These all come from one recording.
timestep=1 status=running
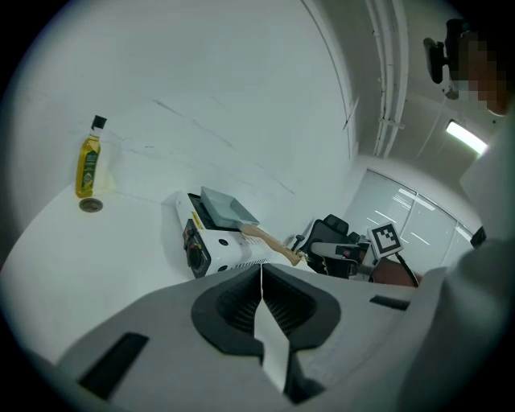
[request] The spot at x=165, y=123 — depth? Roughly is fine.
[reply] 11 in.
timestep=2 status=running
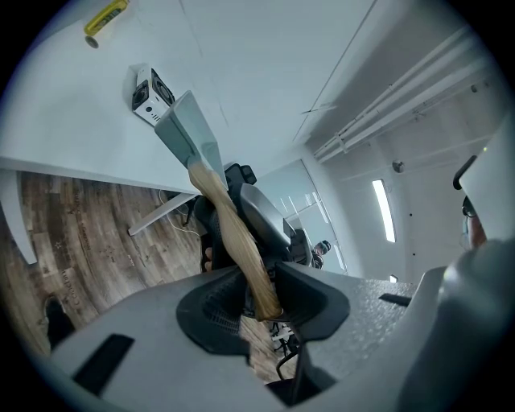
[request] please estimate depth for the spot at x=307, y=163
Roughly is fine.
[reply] 105 in.
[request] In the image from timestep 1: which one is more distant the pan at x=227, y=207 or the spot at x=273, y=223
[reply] The spot at x=273, y=223.
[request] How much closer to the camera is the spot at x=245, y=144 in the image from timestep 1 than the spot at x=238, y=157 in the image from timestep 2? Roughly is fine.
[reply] 52 in.
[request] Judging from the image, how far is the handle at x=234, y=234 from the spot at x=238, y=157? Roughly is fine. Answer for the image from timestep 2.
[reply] 76 in.
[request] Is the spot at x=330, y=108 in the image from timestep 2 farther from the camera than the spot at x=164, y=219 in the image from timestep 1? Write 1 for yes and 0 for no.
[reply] 1
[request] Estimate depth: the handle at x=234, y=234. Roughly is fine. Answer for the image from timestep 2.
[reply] 3 in.
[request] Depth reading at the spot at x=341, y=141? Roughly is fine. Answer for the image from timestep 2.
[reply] 67 in.
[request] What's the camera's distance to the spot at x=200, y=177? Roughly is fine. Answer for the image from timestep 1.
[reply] 18 in.
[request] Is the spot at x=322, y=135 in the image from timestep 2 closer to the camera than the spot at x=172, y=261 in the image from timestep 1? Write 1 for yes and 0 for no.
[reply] 0
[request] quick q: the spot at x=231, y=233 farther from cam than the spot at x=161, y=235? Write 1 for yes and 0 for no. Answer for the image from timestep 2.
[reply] 0
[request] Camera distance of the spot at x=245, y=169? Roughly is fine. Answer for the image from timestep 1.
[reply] 22 in.
